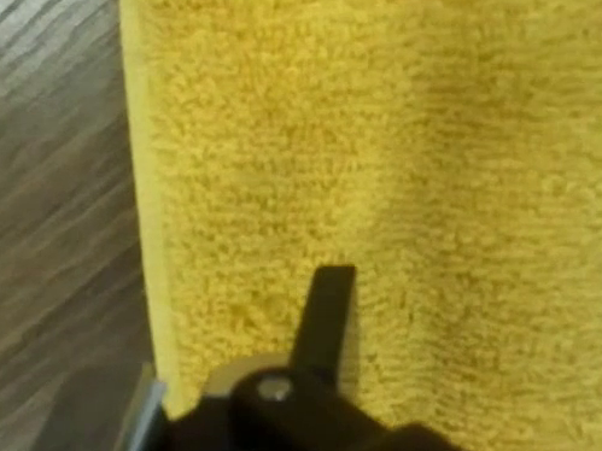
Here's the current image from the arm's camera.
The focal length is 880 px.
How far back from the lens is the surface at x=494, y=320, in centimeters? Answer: Roughly 18.5 centimeters from the viewpoint.
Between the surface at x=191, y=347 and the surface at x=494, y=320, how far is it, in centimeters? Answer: Close to 6.6 centimeters.
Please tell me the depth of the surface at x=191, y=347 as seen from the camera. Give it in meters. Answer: I'd say 0.199 meters.
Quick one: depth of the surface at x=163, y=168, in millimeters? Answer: 188 millimeters, roughly.
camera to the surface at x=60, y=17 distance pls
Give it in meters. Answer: 0.187 meters.
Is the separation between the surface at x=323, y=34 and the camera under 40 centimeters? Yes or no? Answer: yes
